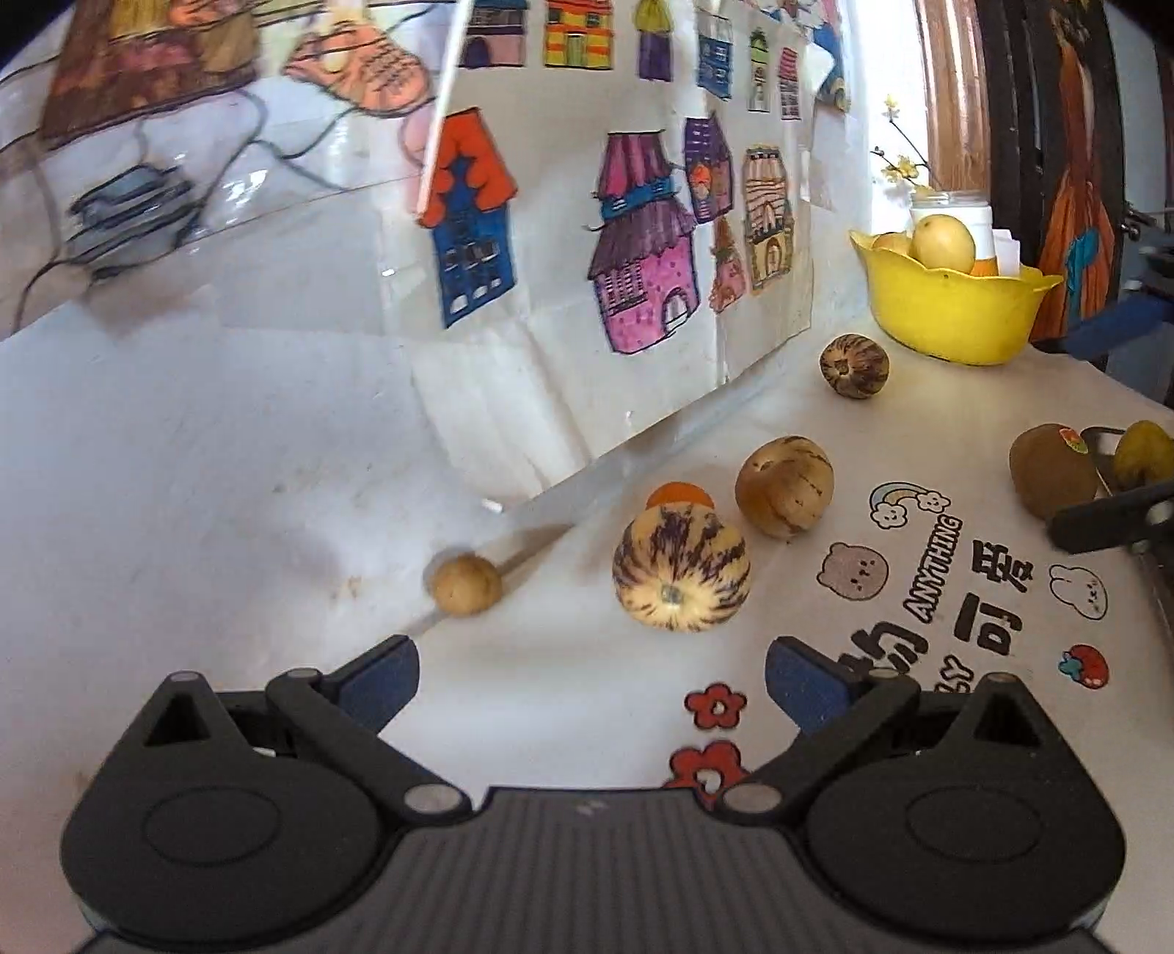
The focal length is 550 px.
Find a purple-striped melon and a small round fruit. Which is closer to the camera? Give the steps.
Purple-striped melon: at (680, 569), depth: about 18.7 cm
Small round fruit: at (465, 583), depth: about 21.3 cm
Comparison: 18.7 < 21.3
Closer to the camera: purple-striped melon
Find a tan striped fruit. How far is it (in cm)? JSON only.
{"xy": [784, 483], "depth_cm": 23.0}
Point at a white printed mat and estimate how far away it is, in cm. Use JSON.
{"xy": [916, 587], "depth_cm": 21.5}
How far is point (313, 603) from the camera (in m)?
0.184
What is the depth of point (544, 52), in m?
0.157
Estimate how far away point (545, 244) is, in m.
0.203
